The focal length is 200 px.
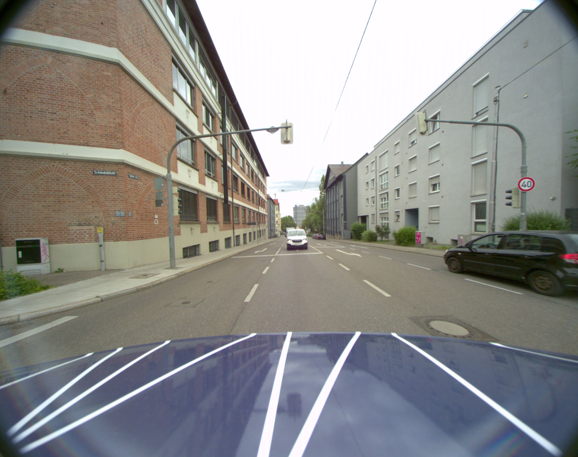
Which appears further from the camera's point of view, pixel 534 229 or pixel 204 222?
pixel 204 222

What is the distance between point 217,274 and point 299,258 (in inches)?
213

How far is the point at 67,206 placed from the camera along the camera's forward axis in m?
7.17

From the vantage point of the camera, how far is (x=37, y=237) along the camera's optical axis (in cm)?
695

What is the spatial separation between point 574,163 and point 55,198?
20449 millimetres

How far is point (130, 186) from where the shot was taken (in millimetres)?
8144

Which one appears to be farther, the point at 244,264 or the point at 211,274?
the point at 244,264

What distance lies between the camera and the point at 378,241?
27.2 meters

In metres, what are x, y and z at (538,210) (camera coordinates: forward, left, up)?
(10.68, -13.08, 1.09)

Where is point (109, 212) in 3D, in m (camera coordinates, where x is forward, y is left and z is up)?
(7.61, 6.79, 0.68)

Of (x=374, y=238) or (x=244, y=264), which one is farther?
(x=374, y=238)

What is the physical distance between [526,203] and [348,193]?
28.6 meters

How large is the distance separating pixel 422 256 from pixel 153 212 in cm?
1535

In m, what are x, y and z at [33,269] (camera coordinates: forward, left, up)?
(6.63, 8.39, -1.27)

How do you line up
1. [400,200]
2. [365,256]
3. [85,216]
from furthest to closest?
[400,200]
[365,256]
[85,216]

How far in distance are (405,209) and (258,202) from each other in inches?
1063

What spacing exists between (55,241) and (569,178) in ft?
72.5

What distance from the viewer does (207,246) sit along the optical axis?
15.5 m

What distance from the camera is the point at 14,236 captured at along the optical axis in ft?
22.1

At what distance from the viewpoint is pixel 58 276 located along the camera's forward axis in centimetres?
707

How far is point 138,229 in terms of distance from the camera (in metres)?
8.53

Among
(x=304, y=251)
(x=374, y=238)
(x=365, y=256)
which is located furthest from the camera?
(x=374, y=238)

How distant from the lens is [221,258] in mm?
12909
